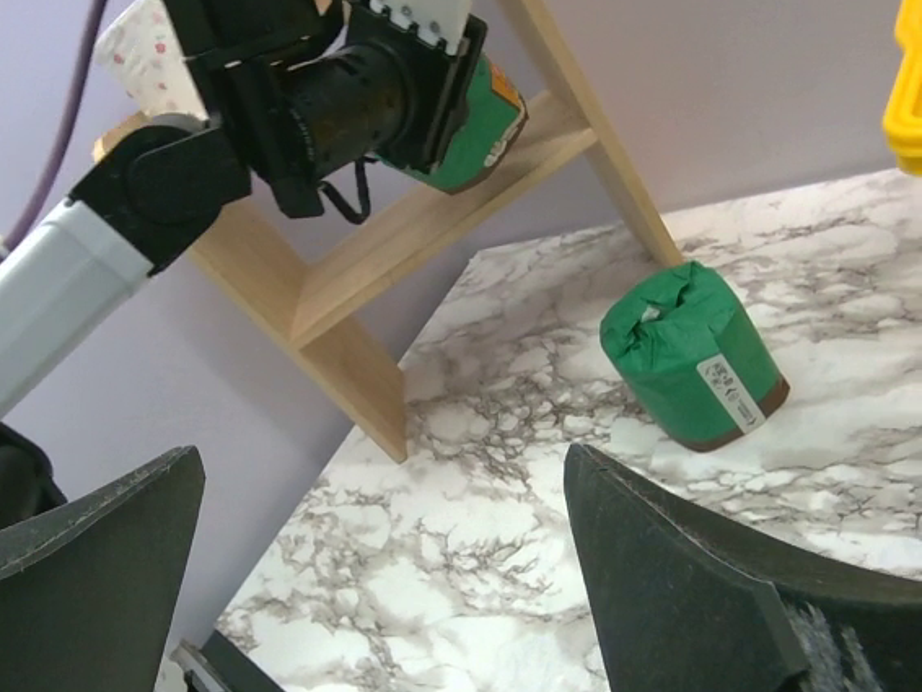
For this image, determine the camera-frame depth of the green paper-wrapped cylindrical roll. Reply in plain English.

About 467 millimeters from the camera.

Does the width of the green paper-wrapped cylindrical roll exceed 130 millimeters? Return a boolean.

False

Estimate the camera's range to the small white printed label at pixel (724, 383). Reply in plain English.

471 millimeters.

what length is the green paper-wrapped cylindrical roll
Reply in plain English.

I make the green paper-wrapped cylindrical roll about 148 millimeters.

